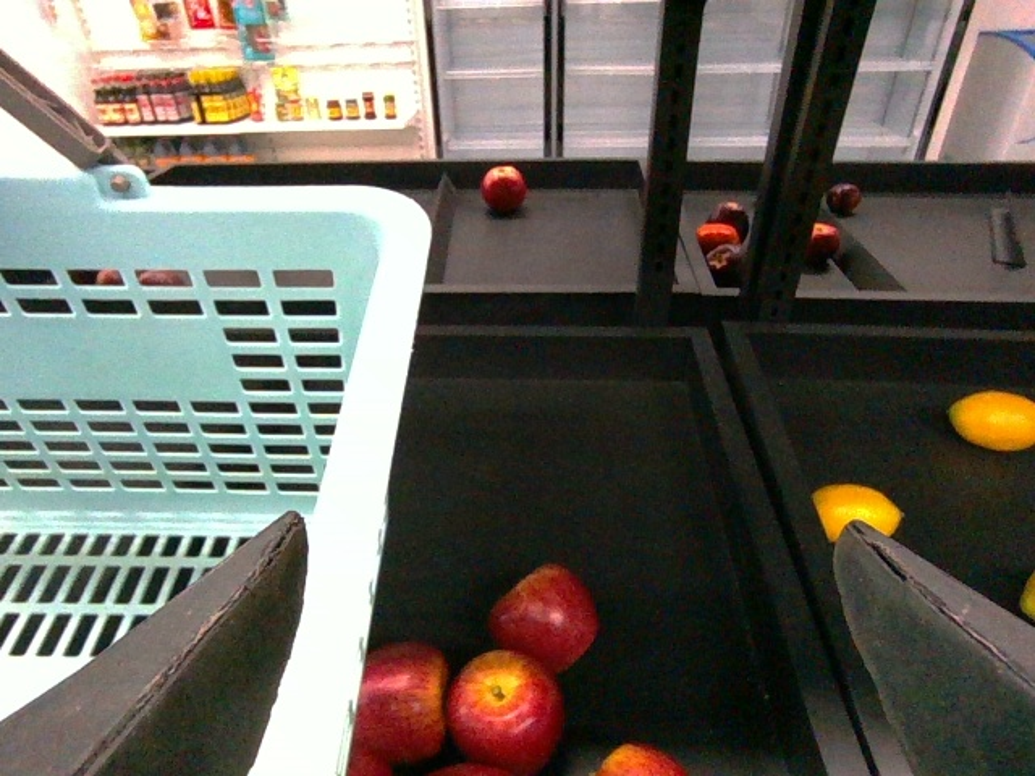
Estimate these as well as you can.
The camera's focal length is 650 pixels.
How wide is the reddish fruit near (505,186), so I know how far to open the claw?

9.8 centimetres

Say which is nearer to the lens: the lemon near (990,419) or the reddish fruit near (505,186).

the lemon

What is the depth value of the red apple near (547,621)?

47.9 centimetres

